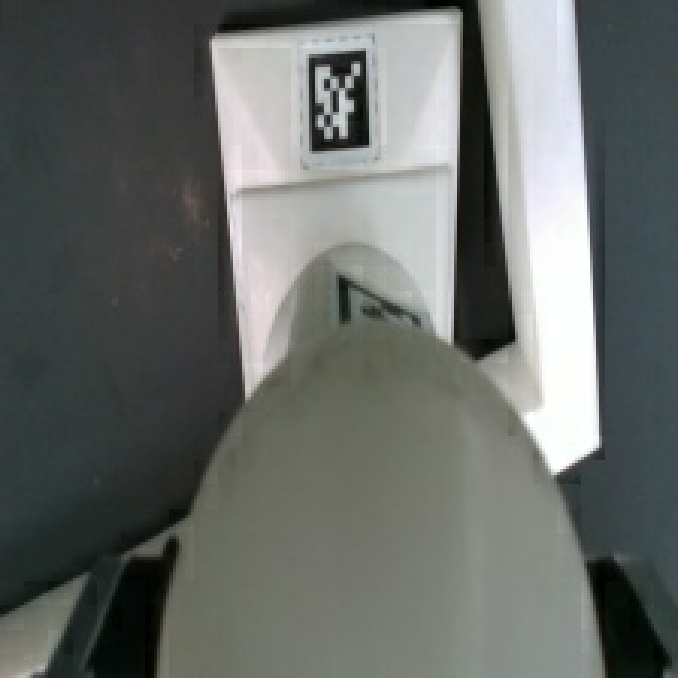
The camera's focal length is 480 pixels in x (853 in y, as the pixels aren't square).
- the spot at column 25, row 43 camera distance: 17.2 centimetres.
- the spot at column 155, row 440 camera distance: 21.3 centimetres.
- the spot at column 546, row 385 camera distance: 17.6 centimetres.
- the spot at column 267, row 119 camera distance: 16.8 centimetres.
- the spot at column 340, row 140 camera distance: 16.8 centimetres.
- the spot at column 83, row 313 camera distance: 19.8 centimetres.
